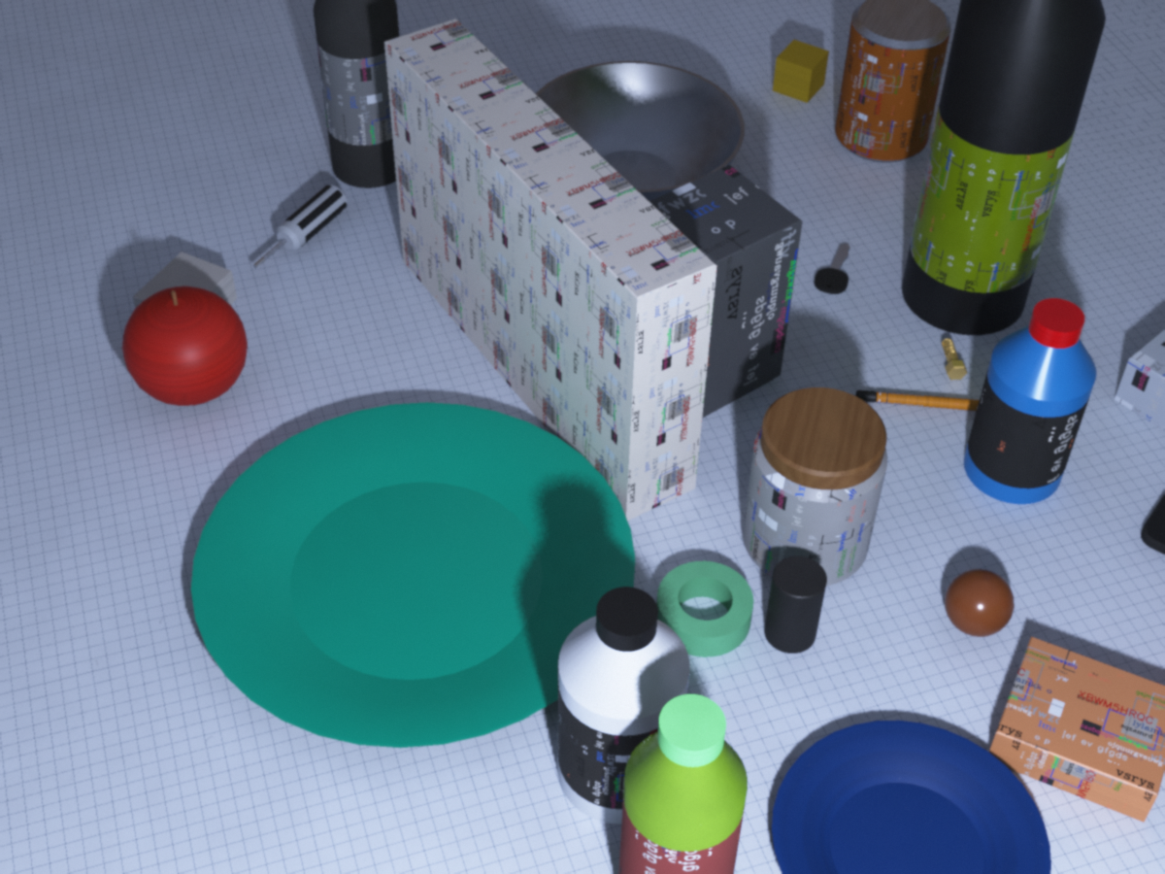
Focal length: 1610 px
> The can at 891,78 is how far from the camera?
Looks like 1.207 m.
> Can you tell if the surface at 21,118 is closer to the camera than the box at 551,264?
No
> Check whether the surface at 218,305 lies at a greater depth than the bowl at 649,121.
No
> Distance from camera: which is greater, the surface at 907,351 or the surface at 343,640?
That would be the surface at 907,351.
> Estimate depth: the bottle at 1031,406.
The bottle at 1031,406 sits about 0.962 m away.
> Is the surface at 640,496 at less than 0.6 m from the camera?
No
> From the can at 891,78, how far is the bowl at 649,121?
Around 0.191 m.
